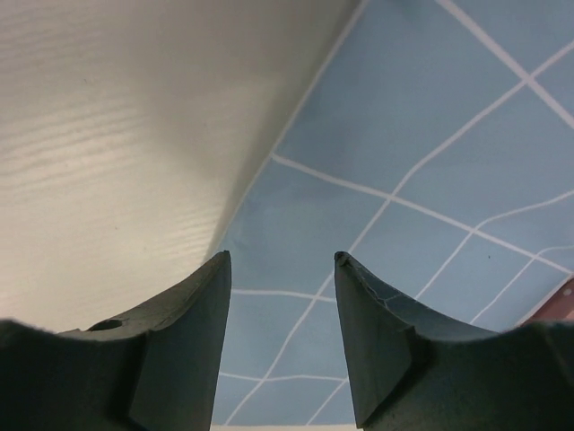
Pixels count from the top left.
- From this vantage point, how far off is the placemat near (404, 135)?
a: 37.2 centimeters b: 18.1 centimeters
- b
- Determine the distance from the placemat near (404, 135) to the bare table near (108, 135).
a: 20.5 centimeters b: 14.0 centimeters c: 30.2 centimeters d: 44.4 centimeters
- b
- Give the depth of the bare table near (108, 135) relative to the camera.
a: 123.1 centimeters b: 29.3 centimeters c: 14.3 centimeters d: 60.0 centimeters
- c
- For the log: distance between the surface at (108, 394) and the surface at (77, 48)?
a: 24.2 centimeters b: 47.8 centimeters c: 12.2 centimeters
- c
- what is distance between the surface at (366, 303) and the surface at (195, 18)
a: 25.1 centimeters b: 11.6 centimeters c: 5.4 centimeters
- b
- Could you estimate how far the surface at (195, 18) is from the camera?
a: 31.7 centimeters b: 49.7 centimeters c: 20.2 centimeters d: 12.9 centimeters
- d
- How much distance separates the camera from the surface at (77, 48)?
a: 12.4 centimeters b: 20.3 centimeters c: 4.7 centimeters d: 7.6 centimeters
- a
